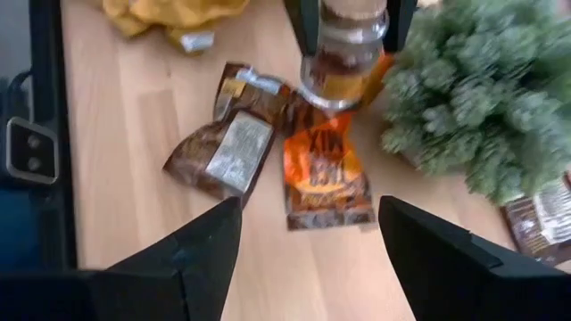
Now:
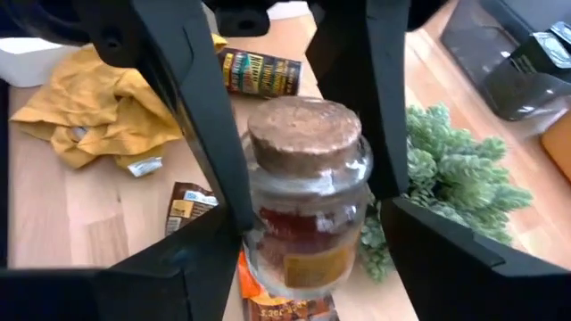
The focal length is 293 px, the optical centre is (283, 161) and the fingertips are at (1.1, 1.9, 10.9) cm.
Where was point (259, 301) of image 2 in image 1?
[301, 188]
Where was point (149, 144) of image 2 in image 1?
[202, 17]
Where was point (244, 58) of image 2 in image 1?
out of view
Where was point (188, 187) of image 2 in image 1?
[239, 68]
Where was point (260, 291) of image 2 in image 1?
[302, 176]
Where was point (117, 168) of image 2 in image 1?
[167, 44]
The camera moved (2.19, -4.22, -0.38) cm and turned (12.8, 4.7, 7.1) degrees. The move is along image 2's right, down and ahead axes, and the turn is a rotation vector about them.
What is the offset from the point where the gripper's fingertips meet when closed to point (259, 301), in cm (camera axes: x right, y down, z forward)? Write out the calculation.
Match in image 1: (301, 188)
Lens distortion: small
Without the rotation = (301, 188) rotated by (-12.8, -4.7, -7.1) degrees = (285, 255)
Shift in y = 255 − 301 = -46 px
Pixels from centre = 255 − 161 = 94 px
Depth = (focal length × move down − pixels from centre × move ahead) ÷ shift = (293 × (-4.22) − 94 × (-0.38)) ÷ (-46) = (-1236.46 − (-35.72)) ÷ (-46) = -1200.74 ÷ (-46) = 26.1 cm
Right of the camera = (x − centre x) × depth ÷ focal length = (259 − 283) × 26.1 ÷ 293 = -2.1 cm
Down from the camera = (y − centre y) × depth ÷ focal length = (301 − 161) × 26.1 ÷ 293 = 12.5 cm
Offset = (right, down, depth) − fingertips = (-2.1, 12.5, 26.1) − (1.1, 1.9, 10.9) = (-3.2, 10.6, 15.2) cm
Between the fingers? no
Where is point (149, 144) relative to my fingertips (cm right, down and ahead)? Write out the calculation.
Match in image 1: (202, 17)
Lens distortion: small
Without the rotation = (202, 17) rotated by (-12.8, -4.7, -7.1) degrees = (170, 100)
Shift in y = 100 − 144 = -44 px
Pixels from centre = 100 − 161 = -61 px
Depth = (focal length × move down − pixels from centre × move ahead) ÷ shift = (293 × (-4.22) − (-61) × (-0.38)) ÷ (-44) = (-1236.46 − 23.18) ÷ (-44) = -1259.64 ÷ (-44) = 28.6 cm
Right of the camera = (x − centre x) × depth ÷ focal length = (149 − 283) × 28.6 ÷ 293 = -13.1 cm
Down from the camera = (y − centre y) × depth ÷ focal length = (144 − 161) × 28.6 ÷ 293 = -1.7 cm
Offset = (right, down, depth) − fingertips = (-13.1, -1.7, 28.6) − (1.1, 1.9, 10.9) = (-14.2, -3.6, 17.7) cm
Between the fingers? no
